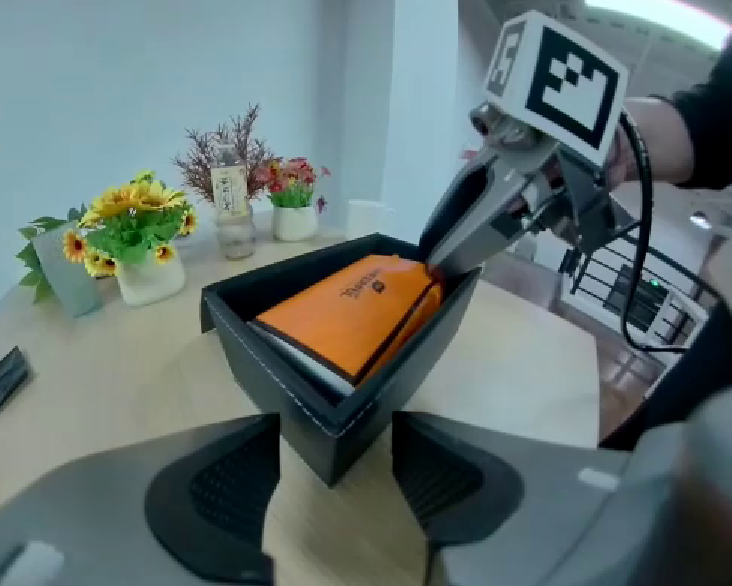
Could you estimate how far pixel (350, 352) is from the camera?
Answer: I'd estimate 0.11 metres.
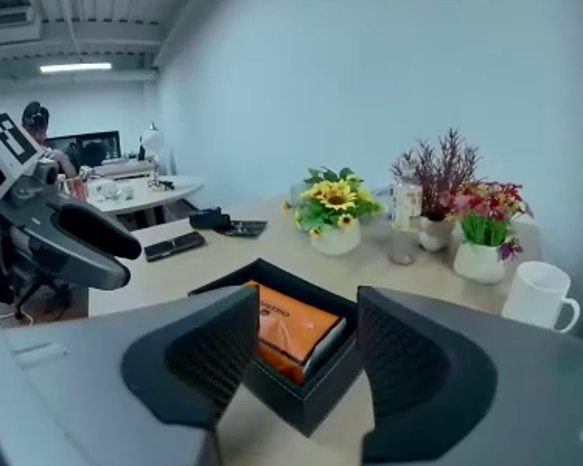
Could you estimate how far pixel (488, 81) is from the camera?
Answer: I'd estimate 0.48 metres.
